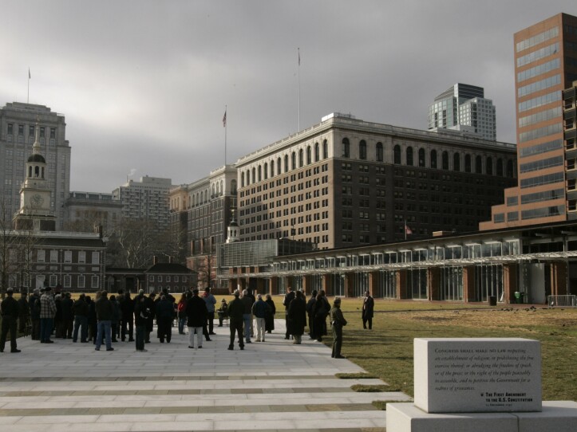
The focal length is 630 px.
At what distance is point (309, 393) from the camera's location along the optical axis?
12.4 meters

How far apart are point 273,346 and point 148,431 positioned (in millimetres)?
13081

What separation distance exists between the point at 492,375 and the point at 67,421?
6.42 metres

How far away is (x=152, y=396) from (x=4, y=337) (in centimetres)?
956

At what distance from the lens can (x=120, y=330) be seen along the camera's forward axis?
25.7m

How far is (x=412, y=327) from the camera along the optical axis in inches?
1154

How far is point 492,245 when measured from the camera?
205ft

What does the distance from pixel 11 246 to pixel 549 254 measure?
62.4 meters

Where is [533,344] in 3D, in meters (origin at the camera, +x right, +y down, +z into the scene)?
(3.17, 1.67, 8.17)

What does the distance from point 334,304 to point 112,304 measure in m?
7.76

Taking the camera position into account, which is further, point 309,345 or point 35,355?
point 309,345

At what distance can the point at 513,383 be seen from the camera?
8181mm

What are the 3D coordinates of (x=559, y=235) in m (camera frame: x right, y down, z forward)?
(25.03, 1.81, 58.36)

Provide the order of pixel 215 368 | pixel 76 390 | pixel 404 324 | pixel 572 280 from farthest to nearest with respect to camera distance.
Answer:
pixel 572 280
pixel 404 324
pixel 215 368
pixel 76 390

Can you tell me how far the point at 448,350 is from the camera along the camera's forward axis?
801cm

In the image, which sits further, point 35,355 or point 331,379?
point 35,355

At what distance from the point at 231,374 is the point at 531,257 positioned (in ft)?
157

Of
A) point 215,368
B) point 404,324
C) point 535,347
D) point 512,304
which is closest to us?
point 535,347

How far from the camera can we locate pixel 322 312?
23.2 metres

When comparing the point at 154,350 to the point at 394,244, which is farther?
the point at 394,244

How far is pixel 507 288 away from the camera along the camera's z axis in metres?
60.1

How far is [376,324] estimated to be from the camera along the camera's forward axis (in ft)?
103

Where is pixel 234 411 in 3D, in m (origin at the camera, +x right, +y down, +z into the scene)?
(-0.92, 3.32, 10.57)
